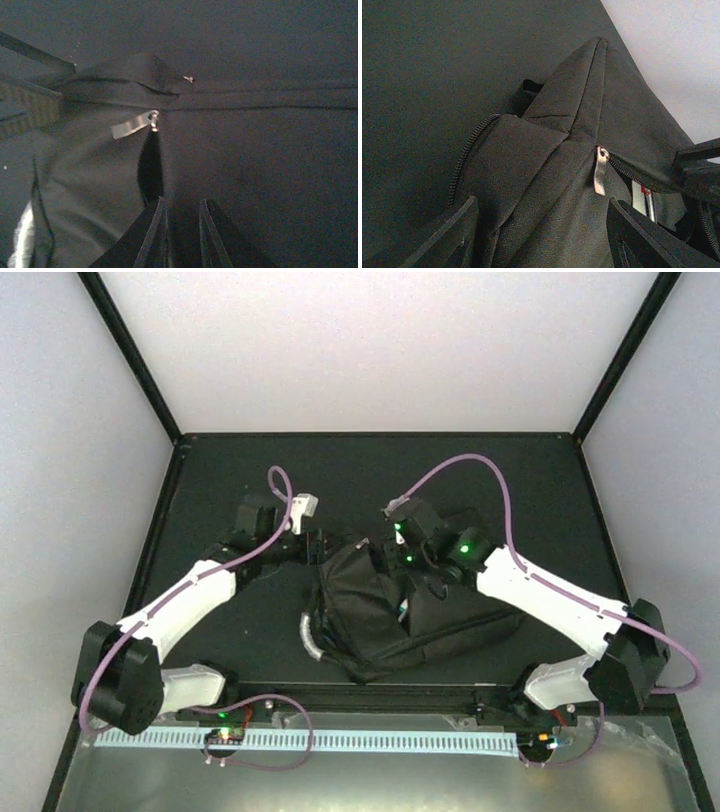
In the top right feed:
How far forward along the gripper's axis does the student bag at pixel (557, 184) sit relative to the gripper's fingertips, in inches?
About 0.9 in along the axis.

